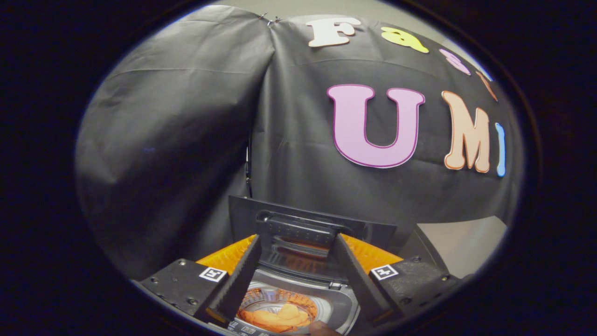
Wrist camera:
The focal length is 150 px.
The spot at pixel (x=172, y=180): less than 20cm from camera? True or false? False
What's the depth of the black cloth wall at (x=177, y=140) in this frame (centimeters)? 23.4cm
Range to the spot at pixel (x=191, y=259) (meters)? 0.283m
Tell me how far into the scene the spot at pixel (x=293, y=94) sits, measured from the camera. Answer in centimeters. 44.6cm
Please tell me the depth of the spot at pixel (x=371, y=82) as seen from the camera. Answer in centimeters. 35.3cm
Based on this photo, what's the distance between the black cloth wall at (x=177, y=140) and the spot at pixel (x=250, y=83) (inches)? 11.4in
